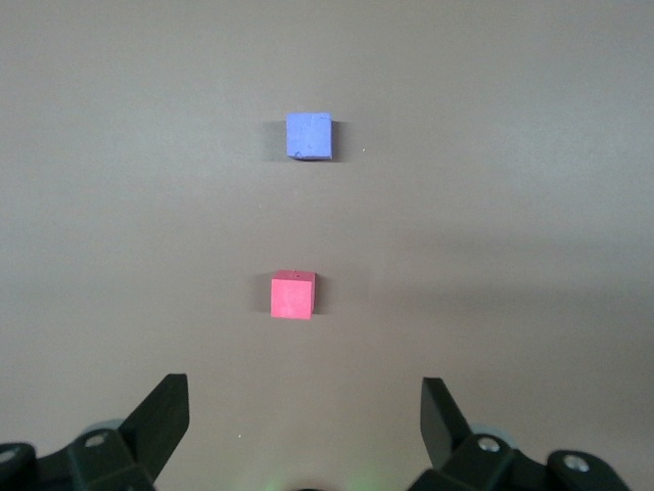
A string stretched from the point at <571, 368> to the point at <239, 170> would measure 24.8 inches.
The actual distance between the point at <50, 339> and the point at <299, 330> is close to 17.0 inches.
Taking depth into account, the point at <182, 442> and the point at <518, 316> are 24.3 inches apart.
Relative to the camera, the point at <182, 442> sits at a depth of 27.4 inches.
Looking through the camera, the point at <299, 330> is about 25.8 inches away.
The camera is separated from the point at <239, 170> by 24.3 inches.
